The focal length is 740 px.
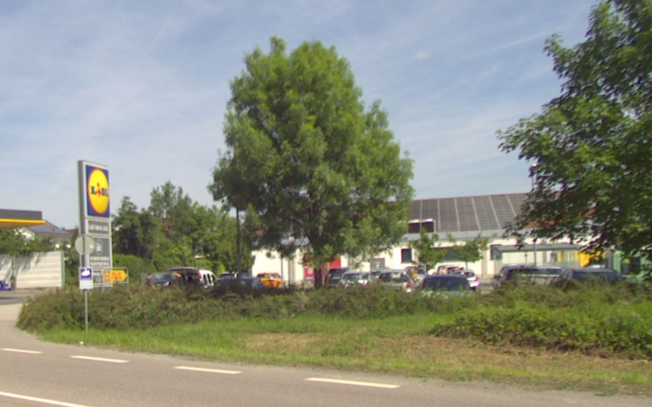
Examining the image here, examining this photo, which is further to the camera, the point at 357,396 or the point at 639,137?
the point at 639,137

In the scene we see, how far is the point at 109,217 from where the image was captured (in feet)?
95.3

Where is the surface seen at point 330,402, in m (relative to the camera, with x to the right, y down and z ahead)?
(0.05, 2.39, 9.18)

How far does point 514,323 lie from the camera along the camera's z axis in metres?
16.0

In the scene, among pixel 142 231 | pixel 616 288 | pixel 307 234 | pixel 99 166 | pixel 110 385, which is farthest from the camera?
pixel 142 231

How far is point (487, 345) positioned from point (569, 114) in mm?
8307

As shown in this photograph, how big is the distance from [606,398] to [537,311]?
21.2 feet

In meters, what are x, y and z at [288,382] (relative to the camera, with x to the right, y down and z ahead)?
(-0.56, 2.58, 10.96)

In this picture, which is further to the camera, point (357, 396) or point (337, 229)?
point (337, 229)

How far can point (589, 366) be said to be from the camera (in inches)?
541

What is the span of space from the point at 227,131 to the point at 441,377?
11.2m

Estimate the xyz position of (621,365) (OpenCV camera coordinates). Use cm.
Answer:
(495, 275, 1381)

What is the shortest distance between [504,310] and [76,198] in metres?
15.9

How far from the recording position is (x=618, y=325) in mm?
15194

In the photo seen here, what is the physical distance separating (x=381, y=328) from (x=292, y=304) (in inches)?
153

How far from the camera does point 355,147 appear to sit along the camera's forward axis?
65.5ft

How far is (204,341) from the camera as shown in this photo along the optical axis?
1816 centimetres

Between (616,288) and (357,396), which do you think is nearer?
(357,396)

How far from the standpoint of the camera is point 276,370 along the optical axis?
1263 centimetres

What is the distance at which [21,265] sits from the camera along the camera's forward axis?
62.3 m

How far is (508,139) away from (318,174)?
6.53 m

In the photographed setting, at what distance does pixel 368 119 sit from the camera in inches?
902

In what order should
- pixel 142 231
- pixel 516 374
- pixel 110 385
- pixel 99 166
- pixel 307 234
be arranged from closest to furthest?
1. pixel 110 385
2. pixel 516 374
3. pixel 307 234
4. pixel 99 166
5. pixel 142 231
